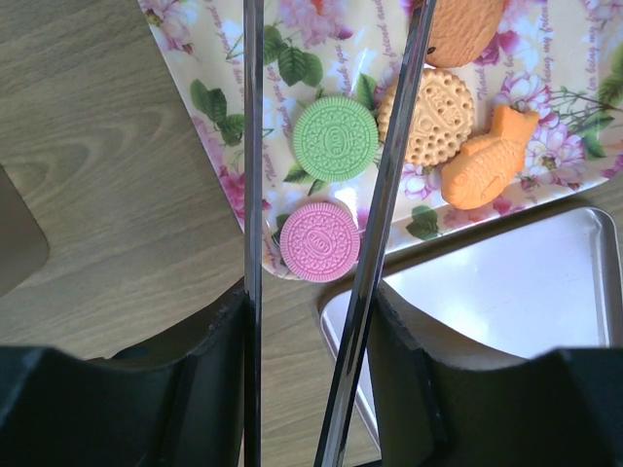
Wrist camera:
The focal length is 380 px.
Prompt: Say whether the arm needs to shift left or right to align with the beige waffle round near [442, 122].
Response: right

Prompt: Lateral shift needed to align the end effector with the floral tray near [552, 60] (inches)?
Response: right 5 inches

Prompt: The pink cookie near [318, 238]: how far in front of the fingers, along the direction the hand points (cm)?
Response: 5 centimeters

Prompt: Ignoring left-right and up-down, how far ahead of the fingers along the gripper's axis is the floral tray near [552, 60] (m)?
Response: 0.11 meters

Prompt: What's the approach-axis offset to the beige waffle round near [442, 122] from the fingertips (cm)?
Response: 8 centimeters

